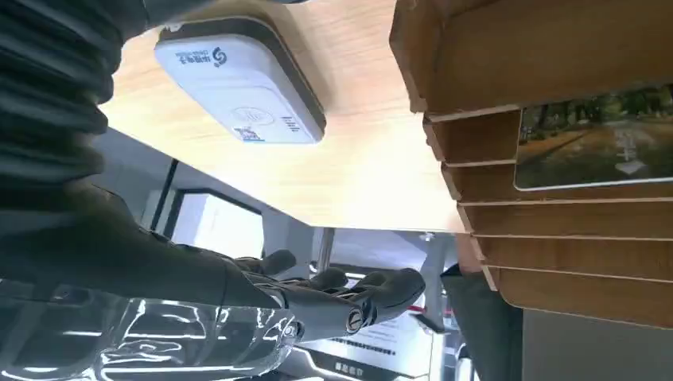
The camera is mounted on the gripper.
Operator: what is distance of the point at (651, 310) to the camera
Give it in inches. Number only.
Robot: 6.3
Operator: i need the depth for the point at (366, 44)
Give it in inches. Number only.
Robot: 8.5
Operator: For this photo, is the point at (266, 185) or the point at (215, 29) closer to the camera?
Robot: point at (215, 29)
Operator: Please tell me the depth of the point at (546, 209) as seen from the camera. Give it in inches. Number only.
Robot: 6.2
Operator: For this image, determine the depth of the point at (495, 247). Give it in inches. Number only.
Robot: 7.4
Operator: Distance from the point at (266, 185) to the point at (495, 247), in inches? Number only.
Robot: 15.8
